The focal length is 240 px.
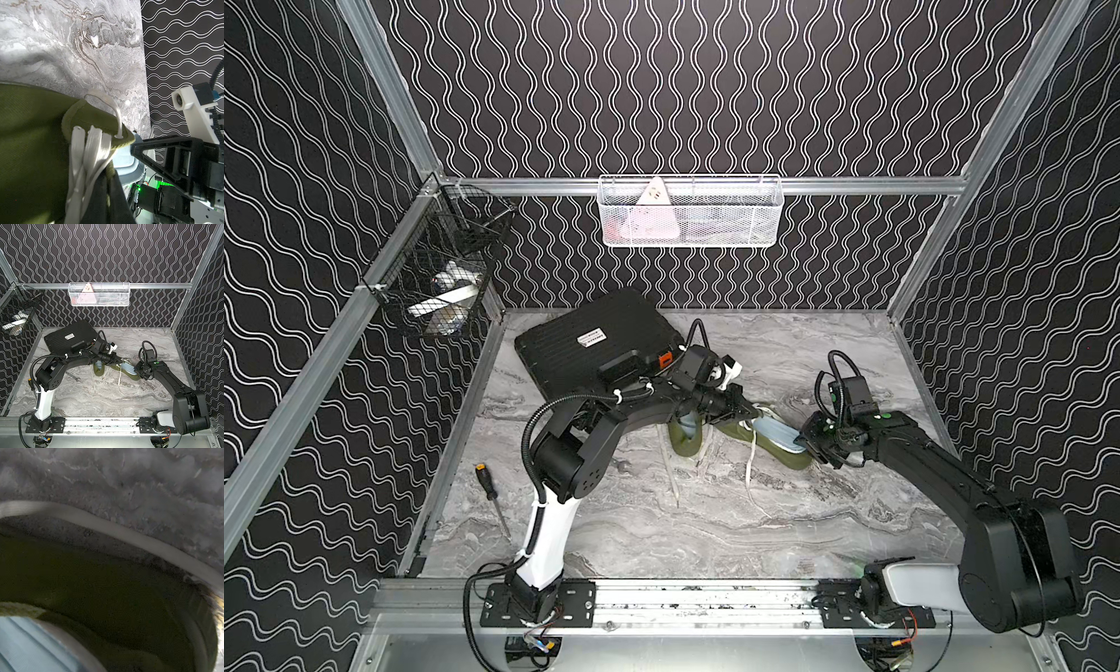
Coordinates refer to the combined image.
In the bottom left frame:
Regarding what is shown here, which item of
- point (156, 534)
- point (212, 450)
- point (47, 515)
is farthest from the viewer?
point (47, 515)

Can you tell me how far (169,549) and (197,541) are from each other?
1.5 cm

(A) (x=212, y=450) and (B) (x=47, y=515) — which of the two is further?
(B) (x=47, y=515)

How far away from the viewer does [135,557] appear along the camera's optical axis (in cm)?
14.3

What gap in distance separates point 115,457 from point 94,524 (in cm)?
3.8

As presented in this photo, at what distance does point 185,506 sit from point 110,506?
4.3 cm

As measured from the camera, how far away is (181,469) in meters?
0.120

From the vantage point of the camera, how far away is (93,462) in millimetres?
140

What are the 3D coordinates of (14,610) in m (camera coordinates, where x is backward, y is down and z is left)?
(-0.094, 0.019, 0.040)

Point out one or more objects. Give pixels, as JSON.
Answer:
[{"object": "olive-green shoe", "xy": [72, 589]}, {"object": "light-blue insole", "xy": [18, 664]}]

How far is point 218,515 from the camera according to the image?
4.65 inches

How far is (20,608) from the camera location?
9.4 cm

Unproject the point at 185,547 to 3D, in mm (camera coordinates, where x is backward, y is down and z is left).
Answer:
(-129, -6, -40)

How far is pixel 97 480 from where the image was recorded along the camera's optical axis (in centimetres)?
14.2

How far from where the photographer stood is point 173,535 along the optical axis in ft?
0.427

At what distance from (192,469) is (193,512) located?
0.064 ft

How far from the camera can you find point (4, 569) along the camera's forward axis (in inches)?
4.57

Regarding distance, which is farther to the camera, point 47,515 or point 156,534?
point 47,515
